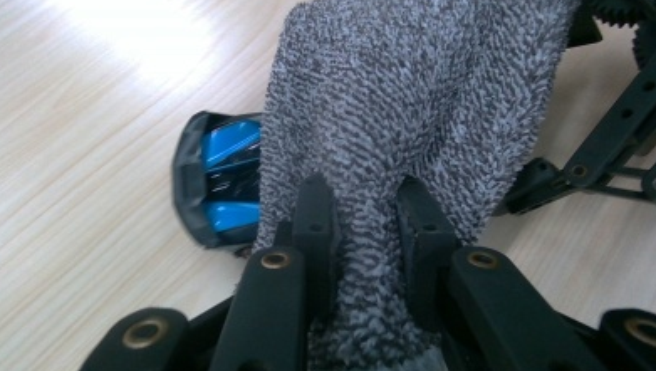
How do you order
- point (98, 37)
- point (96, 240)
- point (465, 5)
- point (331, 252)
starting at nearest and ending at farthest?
point (331, 252)
point (465, 5)
point (96, 240)
point (98, 37)

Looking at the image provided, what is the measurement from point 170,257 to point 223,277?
3.0 centimetres

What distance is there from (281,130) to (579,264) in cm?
14.3

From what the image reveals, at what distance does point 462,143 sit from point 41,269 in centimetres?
20.4

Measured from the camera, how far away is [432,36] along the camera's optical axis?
0.094 metres

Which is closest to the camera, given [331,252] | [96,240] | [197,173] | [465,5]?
[331,252]

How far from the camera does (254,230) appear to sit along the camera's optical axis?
0.491 feet

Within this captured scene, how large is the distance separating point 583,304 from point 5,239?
278 mm

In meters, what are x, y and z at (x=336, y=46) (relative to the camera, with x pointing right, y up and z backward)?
(0.002, 0.037, -0.096)

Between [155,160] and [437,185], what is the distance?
0.547 feet

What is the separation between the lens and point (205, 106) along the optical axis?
8.51 inches

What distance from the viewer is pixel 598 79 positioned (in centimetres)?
20.1

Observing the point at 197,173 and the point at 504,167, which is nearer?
the point at 504,167

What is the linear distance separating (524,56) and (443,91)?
0.95 inches

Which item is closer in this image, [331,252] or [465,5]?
[331,252]

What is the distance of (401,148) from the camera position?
0.087 metres

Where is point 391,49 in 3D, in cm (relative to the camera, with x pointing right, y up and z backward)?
(1.6, 3.5, -9.2)

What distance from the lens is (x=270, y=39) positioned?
0.236 meters

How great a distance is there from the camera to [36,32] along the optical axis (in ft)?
0.855

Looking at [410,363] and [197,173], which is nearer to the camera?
[410,363]

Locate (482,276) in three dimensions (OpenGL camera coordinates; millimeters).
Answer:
(27, -16, -65)

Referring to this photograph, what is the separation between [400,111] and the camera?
88 mm

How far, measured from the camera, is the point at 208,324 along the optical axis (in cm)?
6.6
